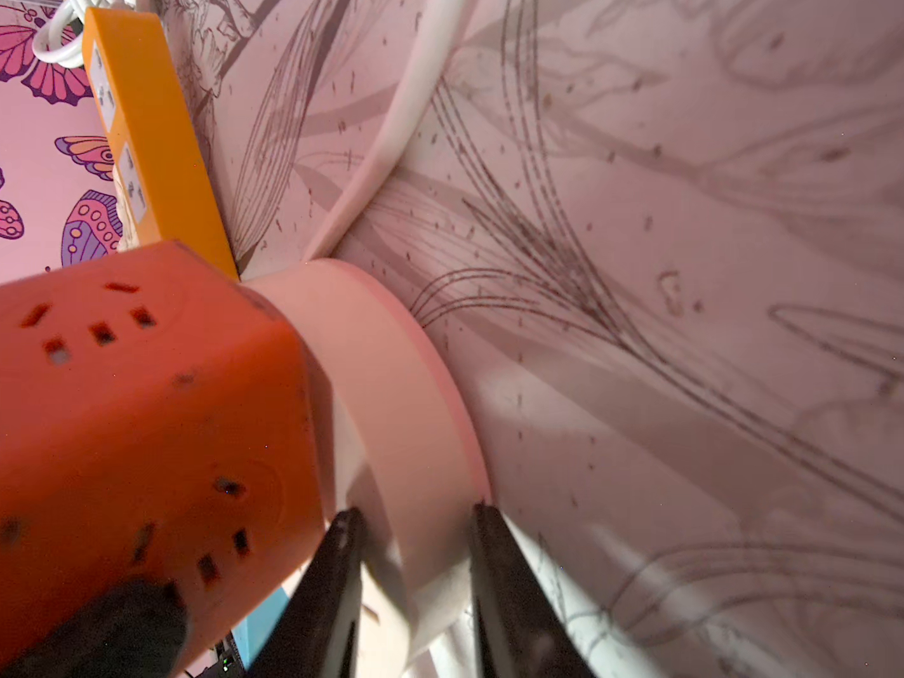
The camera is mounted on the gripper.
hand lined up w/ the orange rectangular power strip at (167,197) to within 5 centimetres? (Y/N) N
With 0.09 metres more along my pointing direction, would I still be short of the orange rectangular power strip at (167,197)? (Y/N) Y
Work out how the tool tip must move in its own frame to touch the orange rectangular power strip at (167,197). 12.9 centimetres to the left, 3.0 centimetres up, 15.1 centimetres forward
